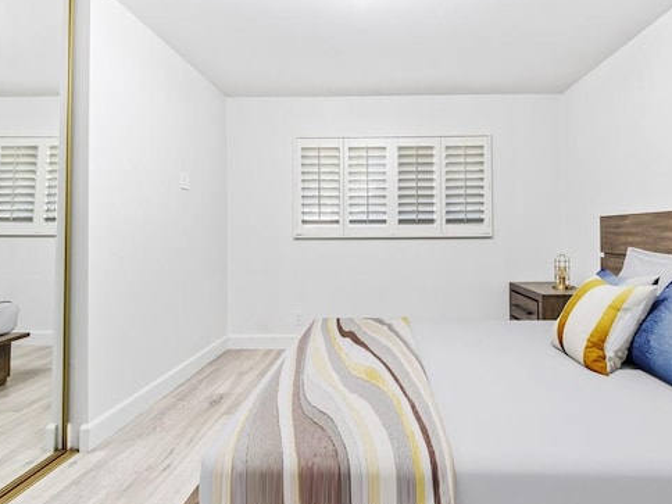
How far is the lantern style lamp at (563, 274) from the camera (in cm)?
371.5
